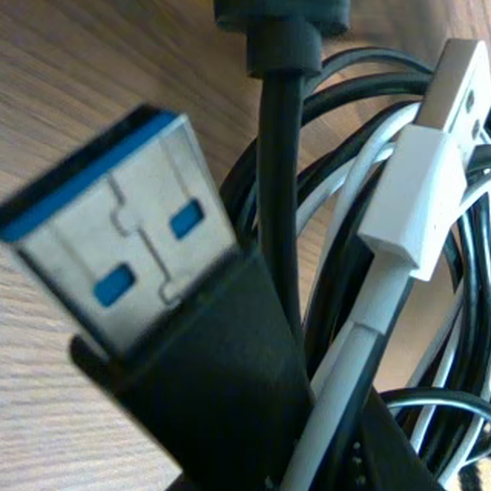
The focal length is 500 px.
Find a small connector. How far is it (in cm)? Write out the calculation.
Pixel: (115, 230)
Opposite edges: (50, 292), (199, 150)
Span in the image = √((199 − 50)² + (292 − 150)²) = 206 px
Physical span ≈ 1.9 cm
Depth = focal length × physical span ÷ span in the image = 500 × 1.9 ÷ 206 = 4.6 cm
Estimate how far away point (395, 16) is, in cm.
15.6
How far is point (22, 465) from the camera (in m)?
0.14
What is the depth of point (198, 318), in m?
0.05
